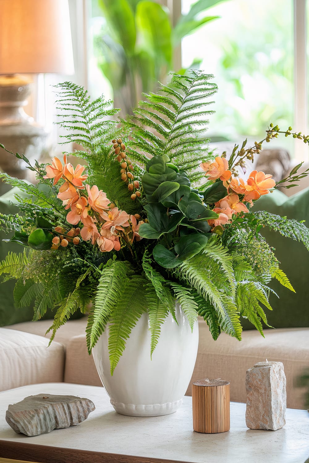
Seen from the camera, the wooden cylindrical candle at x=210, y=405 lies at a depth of 1.714 metres.
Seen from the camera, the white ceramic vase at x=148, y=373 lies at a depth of 1.766 metres.
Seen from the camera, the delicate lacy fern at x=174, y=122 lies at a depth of 1.864 metres.
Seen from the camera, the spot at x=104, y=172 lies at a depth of 1.815 metres.
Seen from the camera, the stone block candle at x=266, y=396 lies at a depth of 1.713 metres.
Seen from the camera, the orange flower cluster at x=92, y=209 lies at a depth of 1.735 metres.
